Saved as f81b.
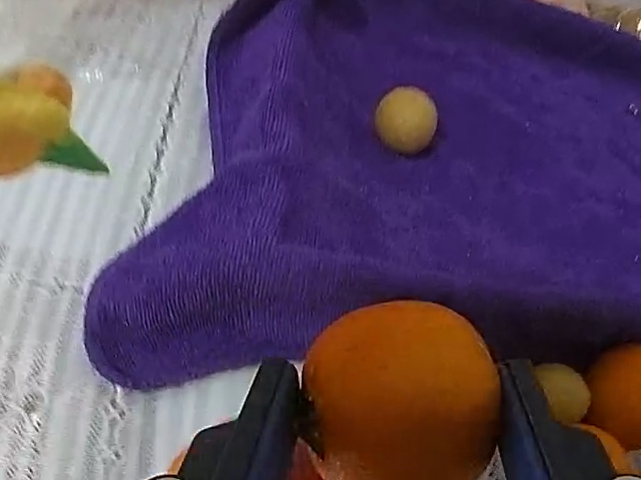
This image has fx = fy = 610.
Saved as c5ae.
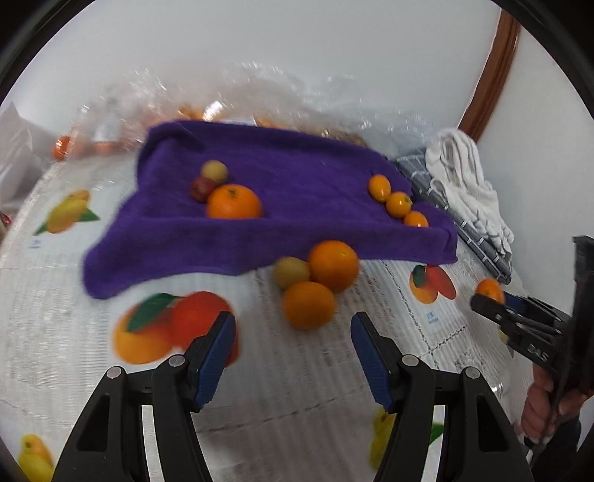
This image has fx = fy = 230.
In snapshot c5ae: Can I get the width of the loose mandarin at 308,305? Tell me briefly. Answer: Looks like 34 millimetres.
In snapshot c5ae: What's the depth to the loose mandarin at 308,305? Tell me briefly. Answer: It's 131 millimetres away.
